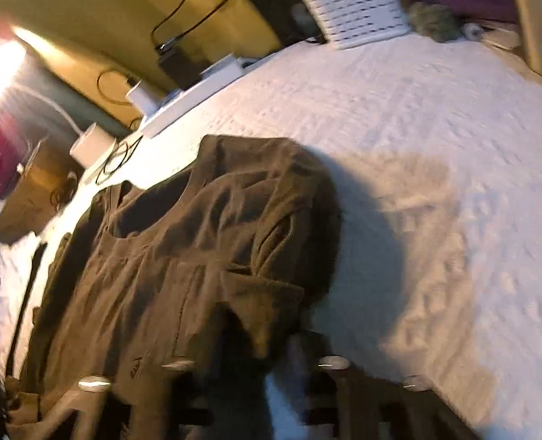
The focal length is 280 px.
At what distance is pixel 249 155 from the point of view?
0.20 meters

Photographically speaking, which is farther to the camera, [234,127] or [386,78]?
[234,127]

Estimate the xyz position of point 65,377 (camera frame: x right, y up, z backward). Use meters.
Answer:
(-0.201, -0.151, -0.180)

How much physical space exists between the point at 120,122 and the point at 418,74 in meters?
0.53

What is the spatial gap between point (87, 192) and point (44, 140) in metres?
0.20

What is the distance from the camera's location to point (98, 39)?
30.5cm

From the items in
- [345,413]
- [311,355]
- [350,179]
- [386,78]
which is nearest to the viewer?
[345,413]

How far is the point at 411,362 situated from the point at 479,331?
3.1cm

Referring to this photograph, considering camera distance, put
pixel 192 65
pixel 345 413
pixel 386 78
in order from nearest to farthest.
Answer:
pixel 345 413 < pixel 386 78 < pixel 192 65

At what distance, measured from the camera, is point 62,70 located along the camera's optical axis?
0.33 metres

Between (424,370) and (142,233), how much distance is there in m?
0.24

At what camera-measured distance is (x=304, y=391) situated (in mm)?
67

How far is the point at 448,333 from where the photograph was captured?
0.08m

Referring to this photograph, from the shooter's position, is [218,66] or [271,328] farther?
[218,66]

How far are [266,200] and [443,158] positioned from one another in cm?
10.4

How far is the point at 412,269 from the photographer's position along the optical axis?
108 millimetres

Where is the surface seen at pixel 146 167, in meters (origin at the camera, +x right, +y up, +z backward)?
(-0.165, 0.072, -0.337)

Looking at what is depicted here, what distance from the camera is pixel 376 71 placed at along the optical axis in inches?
8.07

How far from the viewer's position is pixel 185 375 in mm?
68

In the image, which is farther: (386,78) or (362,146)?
(386,78)

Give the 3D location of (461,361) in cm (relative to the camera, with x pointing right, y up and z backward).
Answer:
(7.4, -5.1, -7.5)

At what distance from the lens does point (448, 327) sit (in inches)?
3.38

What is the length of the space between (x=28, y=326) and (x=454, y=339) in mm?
544
